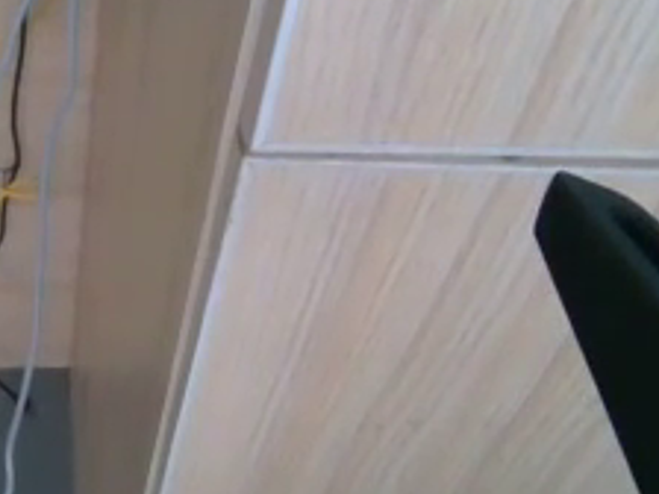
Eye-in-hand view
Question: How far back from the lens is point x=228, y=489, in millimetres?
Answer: About 474 millimetres

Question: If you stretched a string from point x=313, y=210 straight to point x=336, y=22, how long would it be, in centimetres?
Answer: About 7.6 centimetres

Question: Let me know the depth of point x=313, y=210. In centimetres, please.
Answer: About 33.6 centimetres

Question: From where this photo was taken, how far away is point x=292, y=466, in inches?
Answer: About 18.4 inches

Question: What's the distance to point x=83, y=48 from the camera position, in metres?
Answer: About 0.875 metres

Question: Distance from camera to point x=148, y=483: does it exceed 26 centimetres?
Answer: Yes

